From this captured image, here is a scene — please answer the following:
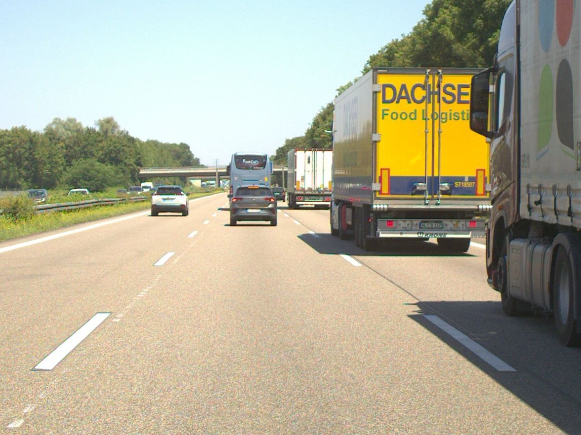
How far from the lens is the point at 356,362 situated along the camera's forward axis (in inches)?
566

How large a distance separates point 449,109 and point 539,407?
23.4 m

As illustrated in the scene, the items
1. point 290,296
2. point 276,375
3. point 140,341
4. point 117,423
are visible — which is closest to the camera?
point 117,423

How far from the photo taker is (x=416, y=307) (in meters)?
21.0

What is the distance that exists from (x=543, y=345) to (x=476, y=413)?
16.1ft

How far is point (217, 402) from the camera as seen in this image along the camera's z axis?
38.7 feet

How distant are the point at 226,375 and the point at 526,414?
3.07 m

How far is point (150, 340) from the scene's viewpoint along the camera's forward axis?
646 inches

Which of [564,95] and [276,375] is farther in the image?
[564,95]

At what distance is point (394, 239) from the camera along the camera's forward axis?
37525mm

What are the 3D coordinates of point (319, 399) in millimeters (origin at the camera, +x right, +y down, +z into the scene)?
(209, 1285, 12003)

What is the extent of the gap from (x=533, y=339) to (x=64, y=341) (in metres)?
4.59

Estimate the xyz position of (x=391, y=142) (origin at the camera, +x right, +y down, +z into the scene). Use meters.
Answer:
(2.06, -1.52, 34.51)

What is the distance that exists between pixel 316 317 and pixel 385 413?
791cm

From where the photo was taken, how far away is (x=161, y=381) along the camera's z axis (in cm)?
1293

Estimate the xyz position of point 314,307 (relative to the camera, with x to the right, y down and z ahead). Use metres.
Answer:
(0.30, 1.08, 20.64)

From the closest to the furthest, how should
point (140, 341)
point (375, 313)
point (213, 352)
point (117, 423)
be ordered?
point (117, 423)
point (213, 352)
point (140, 341)
point (375, 313)

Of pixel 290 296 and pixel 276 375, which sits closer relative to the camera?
pixel 276 375

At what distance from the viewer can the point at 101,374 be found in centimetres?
1344

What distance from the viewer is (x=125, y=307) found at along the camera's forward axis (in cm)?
2025

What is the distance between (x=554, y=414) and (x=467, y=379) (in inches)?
81.9

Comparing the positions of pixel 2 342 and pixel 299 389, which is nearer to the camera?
pixel 299 389

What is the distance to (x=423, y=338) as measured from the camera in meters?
16.8
